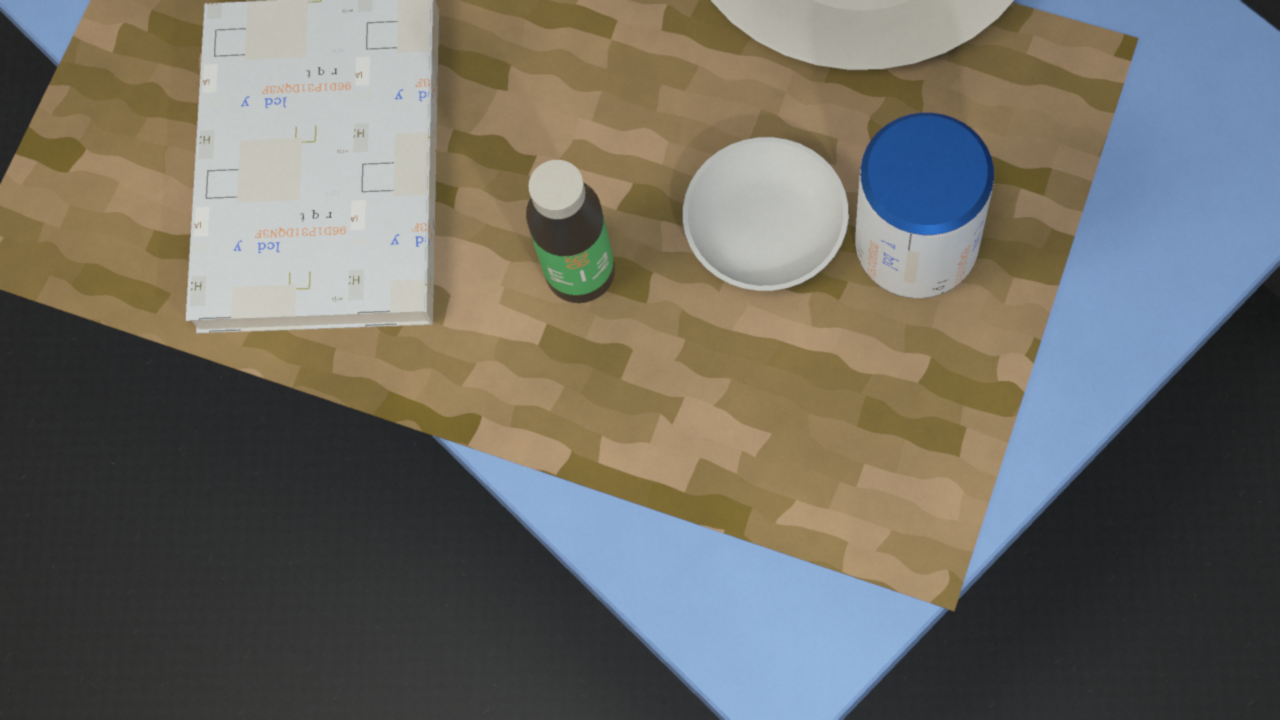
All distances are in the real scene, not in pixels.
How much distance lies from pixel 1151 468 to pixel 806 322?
73.4cm

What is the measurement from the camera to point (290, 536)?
74.64 inches

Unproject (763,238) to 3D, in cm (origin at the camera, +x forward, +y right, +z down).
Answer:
(124.5, 7.5, -7.4)

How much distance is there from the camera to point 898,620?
1.17 m

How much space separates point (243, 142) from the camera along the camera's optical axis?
1.27 meters

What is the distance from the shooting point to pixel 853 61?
49.63 inches

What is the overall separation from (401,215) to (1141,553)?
87.4cm

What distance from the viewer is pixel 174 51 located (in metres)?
1.32

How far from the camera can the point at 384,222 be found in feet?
4.08

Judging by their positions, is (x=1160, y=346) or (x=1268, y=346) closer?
(x=1160, y=346)

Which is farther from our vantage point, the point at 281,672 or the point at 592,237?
the point at 281,672

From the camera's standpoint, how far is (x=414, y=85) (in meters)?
1.27

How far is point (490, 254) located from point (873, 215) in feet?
0.82

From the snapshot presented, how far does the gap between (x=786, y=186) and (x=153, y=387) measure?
0.90 m

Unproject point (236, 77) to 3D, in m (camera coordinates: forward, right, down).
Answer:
(1.283, -0.252, -0.177)

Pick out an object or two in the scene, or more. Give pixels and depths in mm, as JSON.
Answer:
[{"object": "bottle", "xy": [569, 233], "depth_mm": 1149}, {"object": "can", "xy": [922, 204], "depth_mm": 1130}]

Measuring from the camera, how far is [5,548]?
1913 millimetres
